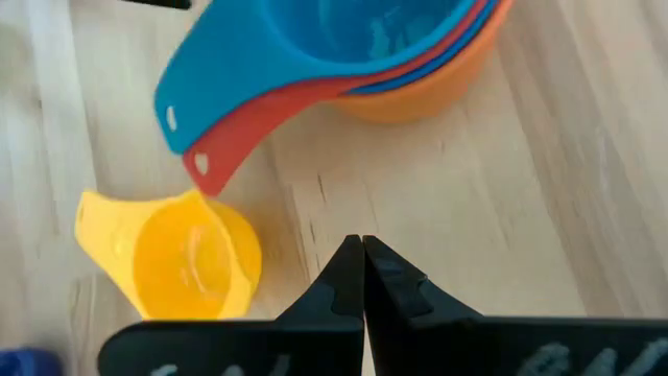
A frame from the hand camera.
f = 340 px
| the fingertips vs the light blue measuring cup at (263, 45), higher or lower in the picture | Lower. |
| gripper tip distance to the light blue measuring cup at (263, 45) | 7.2 cm. |
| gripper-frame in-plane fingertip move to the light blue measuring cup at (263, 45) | Left 3.2 cm; up 6.1 cm. |
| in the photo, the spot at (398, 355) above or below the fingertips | Below. |
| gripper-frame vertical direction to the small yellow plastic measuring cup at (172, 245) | Down. |
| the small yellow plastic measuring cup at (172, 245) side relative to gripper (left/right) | Left. |
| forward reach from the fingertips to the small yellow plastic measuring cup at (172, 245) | 6.1 cm. |
